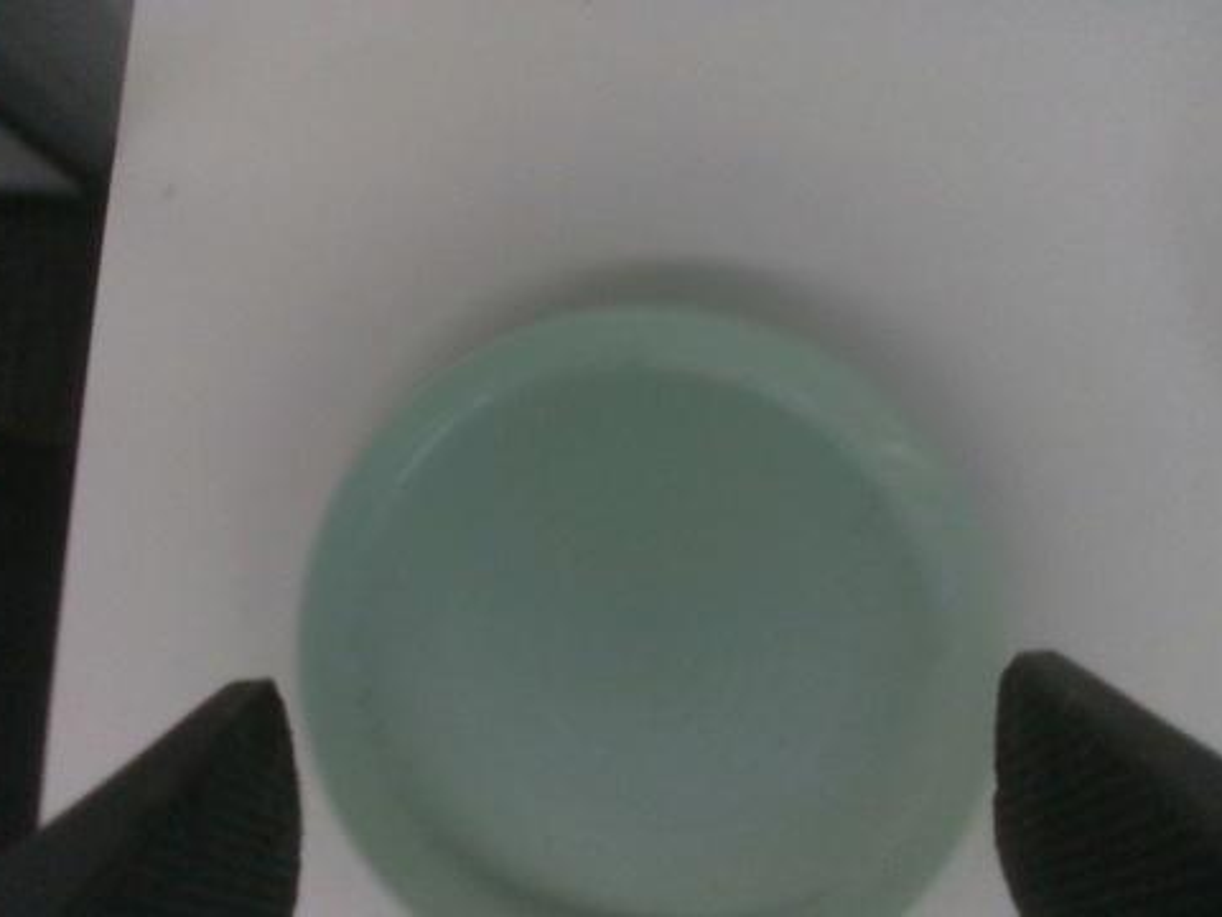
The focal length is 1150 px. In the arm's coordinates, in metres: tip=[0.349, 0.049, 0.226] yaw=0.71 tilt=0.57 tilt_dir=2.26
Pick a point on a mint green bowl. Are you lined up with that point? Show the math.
Mint green bowl: pixel (645, 612)
Going straight down, the gripper lands at: (642, 700)
Gap right in the picture ≈ 0.002 m
Gap up in the picture ≈ 0.024 m
Picture right, in the arm's axes = (cos(yaw), sin(yaw)) = (cos(0.71), sin(0.71)) = (0.758, 0.652)
Picture up, in the arm's axes = (-sin(yaw), cos(yaw)) = (-0.652, 0.758)
Move = gap right × picture right + gap up × picture up = 0.002 × (0.758, 0.652) + 0.024 × (-0.652, 0.758) = (-0.014, 0.019) m
New position = tip + move = (0.349, 0.049) + (-0.014, 0.019) = (0.335, 0.068) m
Distance to move = √((-0.014)² + 0.019²) = 0.024 m
Lined up (within 0.02 m)? 0.024 ≥ 0.02, so no
